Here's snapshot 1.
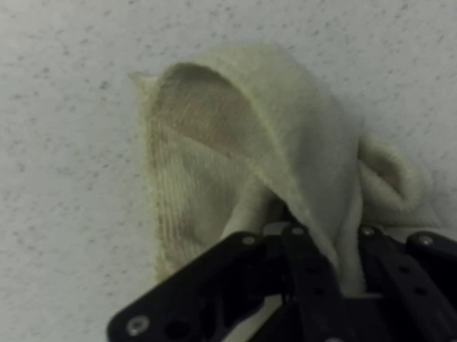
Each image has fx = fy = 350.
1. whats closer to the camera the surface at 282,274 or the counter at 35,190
The closer one is the surface at 282,274.
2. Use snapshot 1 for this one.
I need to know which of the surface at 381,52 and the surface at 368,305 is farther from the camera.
The surface at 381,52 is the farther one.
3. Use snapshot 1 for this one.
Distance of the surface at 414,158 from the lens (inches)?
About 6.9 in.
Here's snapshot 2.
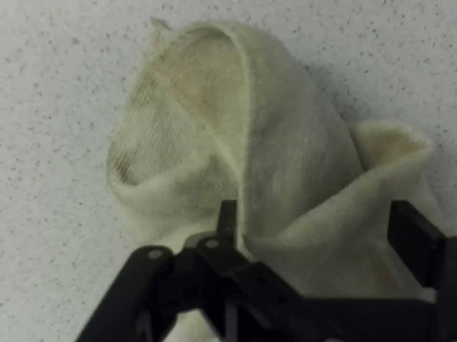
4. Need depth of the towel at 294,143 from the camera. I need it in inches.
It's about 5.8 in away.
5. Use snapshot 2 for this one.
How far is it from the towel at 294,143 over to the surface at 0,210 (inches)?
Looks like 6.7 in.
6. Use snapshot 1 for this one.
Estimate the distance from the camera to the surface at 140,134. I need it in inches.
That's 6.4 in.
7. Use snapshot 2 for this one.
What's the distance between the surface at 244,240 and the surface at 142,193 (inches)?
About 2.8 in.
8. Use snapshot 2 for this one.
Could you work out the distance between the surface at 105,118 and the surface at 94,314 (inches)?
Around 4.8 in.
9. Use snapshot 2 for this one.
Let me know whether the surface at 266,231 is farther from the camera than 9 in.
No
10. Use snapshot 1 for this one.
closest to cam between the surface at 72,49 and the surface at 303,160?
The surface at 303,160 is closer to the camera.
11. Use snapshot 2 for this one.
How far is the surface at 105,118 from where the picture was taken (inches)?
Its depth is about 7.4 in.
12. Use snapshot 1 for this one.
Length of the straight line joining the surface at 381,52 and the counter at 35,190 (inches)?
My estimate is 6.8 in.
